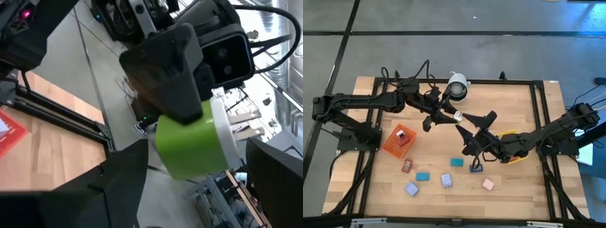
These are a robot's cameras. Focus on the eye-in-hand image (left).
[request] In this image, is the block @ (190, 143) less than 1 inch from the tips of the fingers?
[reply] Yes.
